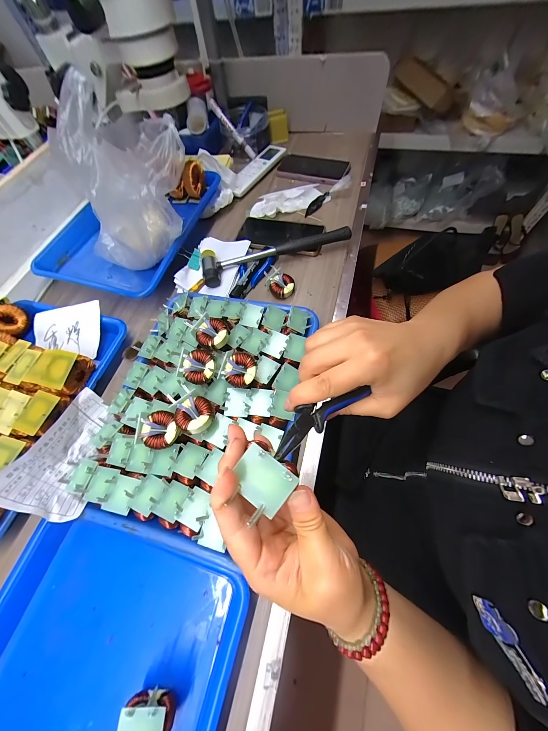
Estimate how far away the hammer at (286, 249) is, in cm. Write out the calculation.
Edges: (201, 264), (350, 238)
Real span across the line of sight ≈ 27.4 cm
Span in the image = √((350 - 201)² + (264 - 238)²) = 151 px
Focal length ≈ 250 px
Distance from the camera = focal length · real span / span in the image = 250 · 27.4 / 151 = 45.4 cm
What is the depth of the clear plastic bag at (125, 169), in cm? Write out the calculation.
Edges: (69, 67), (161, 260)
Real span across the line of sight ≈ 32.1 cm
Span in the image = √((161 - 69)² + (260 - 67)²) = 214 px
Distance from the camera = focal length · real span / span in the image = 250 · 32.1 / 214 = 37.5 cm
